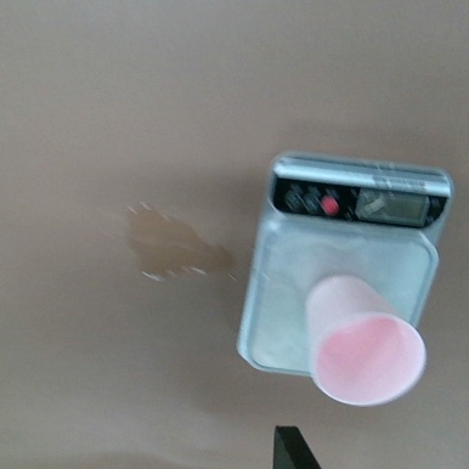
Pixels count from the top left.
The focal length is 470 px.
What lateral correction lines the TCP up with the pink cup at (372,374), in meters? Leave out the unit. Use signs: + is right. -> 0.162
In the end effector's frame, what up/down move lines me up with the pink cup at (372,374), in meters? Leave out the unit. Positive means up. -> -0.040
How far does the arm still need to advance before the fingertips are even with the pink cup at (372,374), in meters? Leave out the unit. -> 0.179
